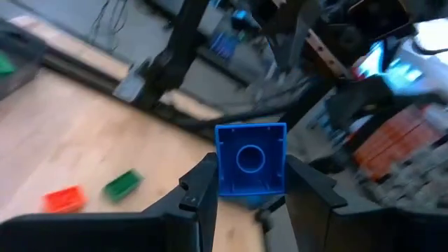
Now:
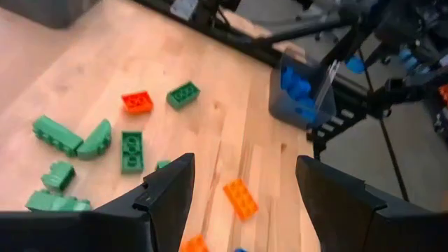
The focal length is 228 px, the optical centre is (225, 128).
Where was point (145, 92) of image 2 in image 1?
[76, 187]
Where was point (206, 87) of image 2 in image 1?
[150, 174]
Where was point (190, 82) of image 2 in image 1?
[131, 170]
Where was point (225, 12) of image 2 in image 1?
[171, 95]
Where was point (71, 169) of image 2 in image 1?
out of view
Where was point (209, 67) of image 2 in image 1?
[154, 150]
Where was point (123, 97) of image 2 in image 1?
[46, 197]
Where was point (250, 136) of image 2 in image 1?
hidden
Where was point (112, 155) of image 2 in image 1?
out of view
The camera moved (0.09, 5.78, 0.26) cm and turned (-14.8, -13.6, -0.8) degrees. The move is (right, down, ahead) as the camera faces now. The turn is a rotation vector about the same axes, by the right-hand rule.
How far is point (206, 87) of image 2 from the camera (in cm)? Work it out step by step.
Match in image 1: (150, 174)
Lens distortion: small
With the camera's turn undone = (150, 174) rotated by (14.8, 13.6, 0.8) degrees = (207, 113)
Shift in y = 113 - 87 = 26 px
Pixels from centre = 113 - 128 = -15 px
Depth = (focal length * move down - pixels from centre * move ahead) / shift = (228 * 5.78 - (-15) * 0.26) / 26 = (1317.84 - (-3.9)) / 26 = 1321.74 / 26 = 50.8 cm
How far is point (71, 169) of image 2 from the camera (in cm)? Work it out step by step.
Match in image 1: out of view, so can't triangulate
Depth: about 30.1 cm
